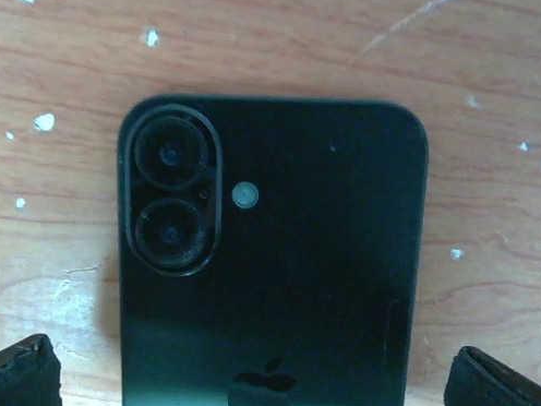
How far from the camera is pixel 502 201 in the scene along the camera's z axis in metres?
0.107

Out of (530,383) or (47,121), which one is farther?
(47,121)

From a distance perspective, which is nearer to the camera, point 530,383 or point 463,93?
point 530,383

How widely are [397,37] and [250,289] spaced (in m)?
0.068

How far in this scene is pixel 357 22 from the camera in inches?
3.95

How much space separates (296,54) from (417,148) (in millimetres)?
36

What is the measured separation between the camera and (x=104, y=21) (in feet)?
0.323

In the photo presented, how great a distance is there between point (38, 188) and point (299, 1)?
0.077m

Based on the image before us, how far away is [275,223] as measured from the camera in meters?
0.099

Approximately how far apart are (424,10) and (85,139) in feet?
0.280

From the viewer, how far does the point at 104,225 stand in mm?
105

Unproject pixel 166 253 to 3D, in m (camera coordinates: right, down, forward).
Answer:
(-0.024, 0.012, 0.097)

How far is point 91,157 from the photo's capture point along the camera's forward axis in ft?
0.336

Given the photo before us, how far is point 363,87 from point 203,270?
5.7 centimetres

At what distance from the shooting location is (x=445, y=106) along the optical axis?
0.340ft

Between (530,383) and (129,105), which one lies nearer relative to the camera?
(530,383)

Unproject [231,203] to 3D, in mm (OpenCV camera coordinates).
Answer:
(-9, 0, 98)

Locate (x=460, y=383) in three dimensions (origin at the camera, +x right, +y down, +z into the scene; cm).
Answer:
(4.0, 3.8, 9.1)

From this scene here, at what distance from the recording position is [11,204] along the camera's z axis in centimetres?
10.3

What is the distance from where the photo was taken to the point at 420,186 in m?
0.100

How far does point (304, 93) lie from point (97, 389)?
9.4cm
